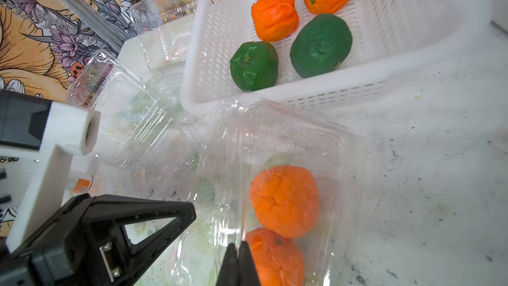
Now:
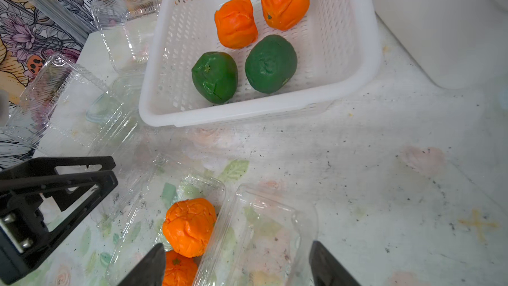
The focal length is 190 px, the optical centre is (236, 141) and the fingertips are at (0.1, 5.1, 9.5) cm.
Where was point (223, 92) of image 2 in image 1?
[264, 82]
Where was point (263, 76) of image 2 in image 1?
[314, 58]
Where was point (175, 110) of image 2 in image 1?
[214, 99]
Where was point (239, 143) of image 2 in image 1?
[282, 134]
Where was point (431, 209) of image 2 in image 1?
out of view
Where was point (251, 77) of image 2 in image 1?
[299, 62]
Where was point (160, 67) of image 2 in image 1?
[199, 60]
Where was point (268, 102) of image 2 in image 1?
[321, 81]
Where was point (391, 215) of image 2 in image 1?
[490, 213]
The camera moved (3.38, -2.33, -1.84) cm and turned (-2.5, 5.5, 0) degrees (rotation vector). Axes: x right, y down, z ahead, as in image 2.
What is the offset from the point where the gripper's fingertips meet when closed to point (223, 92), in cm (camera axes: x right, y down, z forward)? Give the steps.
Same point in image 1: (264, 82)
Lens distortion: small
Without the rotation = (264, 82) rotated by (2.5, -5.5, 0) degrees = (246, 73)
Parallax in x = 246 - 223 = 23 px
Pixels from centre = 246 - 236 = 10 px
Depth = (focal length * move right - pixels from centre * move ahead) / parallax = (190 * 3.38 - 10 * (-1.84)) / 23 = (642.2 - (-18.4)) / 23 = 660.6 / 23 = 28.7 cm
Right of the camera: about -1.9 cm
Down from the camera: about -7.0 cm
From the fingertips = (right, down, depth) - fingertips = (-1.9, -7.0, 28.7) - (0.1, 5.1, 9.5) = (-2.0, -12.1, 19.2) cm
Between the fingers? no
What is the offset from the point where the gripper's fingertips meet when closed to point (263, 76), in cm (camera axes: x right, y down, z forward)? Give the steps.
Same point in image 1: (314, 58)
Lens distortion: small
Without the rotation = (314, 58) rotated by (2.5, -5.5, 0) degrees = (295, 51)
Parallax in x = 295 - 263 = 32 px
Pixels from centre = 295 - 236 = 59 px
Depth = (focal length * move right - pixels from centre * move ahead) / parallax = (190 * 3.38 - 59 * (-1.84)) / 32 = (642.2 - (-108.56)) / 32 = 750.76 / 32 = 23.5 cm
Right of the camera: about 3.4 cm
Down from the camera: about -7.6 cm
From the fingertips = (right, down, depth) - fingertips = (3.4, -7.6, 23.5) - (0.1, 5.1, 9.5) = (3.3, -12.7, 14.0) cm
Between the fingers? no
